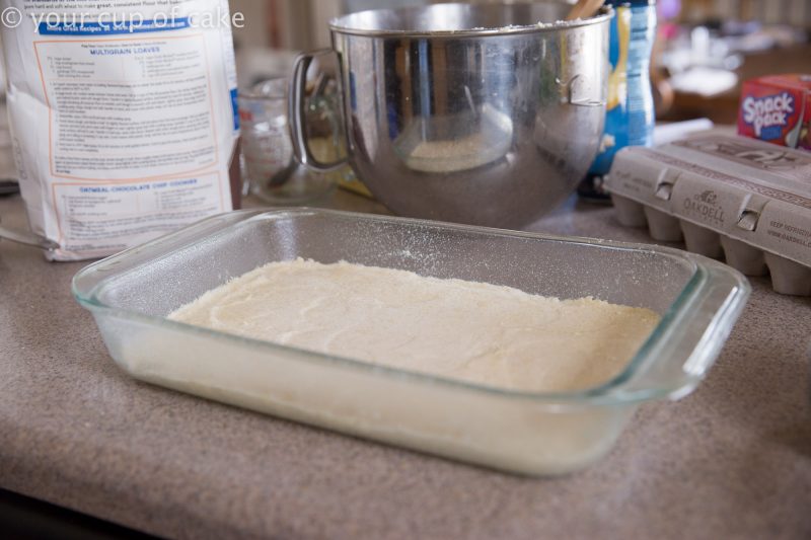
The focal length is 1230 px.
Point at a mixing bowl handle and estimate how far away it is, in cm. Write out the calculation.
Position in the image: (302, 112)
Endpoints: (300, 54), (310, 169)
Span in pixels = √((310 - 300)² + (169 - 54)²) = 115 px
Actual span ≈ 9.0 cm
Distance = focal length × actual span / span in pixels = 1230 × 9.0 / 115 = 96.3 cm
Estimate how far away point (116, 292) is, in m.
0.781
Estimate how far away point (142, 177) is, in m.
0.929
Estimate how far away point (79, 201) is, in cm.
93.3
